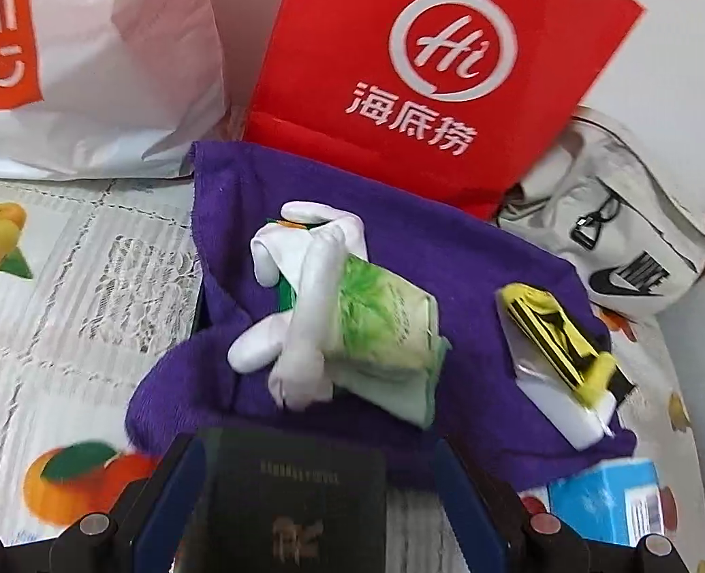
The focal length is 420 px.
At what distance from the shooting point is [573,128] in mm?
334

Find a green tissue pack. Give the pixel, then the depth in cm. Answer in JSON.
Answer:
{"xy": [385, 320], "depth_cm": 21.9}

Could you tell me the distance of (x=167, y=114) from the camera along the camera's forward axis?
0.231 meters

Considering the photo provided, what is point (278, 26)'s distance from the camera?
0.235 m

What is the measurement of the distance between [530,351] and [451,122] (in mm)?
175

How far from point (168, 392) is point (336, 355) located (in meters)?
0.082

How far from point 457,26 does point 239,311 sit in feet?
0.739

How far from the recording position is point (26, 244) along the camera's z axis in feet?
0.666

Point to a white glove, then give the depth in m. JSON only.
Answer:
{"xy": [306, 303], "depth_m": 0.189}

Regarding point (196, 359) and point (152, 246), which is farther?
point (152, 246)

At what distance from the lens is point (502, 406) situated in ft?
0.924

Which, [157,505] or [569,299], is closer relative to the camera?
[157,505]

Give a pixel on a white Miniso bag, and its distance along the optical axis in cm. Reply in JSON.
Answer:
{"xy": [54, 31], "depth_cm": 13.4}

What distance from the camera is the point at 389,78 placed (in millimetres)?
263

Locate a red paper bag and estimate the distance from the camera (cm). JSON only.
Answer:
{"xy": [436, 37], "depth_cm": 23.7}

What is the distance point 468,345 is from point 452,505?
221 mm

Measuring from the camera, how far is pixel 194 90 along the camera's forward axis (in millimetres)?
242

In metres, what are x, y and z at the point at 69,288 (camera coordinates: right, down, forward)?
(-0.163, -0.003, 0.203)

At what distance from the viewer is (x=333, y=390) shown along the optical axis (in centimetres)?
22.4

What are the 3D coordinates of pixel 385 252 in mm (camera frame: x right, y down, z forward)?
(26, -26, 320)

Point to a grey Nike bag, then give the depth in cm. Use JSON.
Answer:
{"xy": [620, 249], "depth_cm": 36.8}

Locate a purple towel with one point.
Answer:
[395, 262]

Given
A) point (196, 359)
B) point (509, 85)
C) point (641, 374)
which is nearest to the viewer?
point (196, 359)
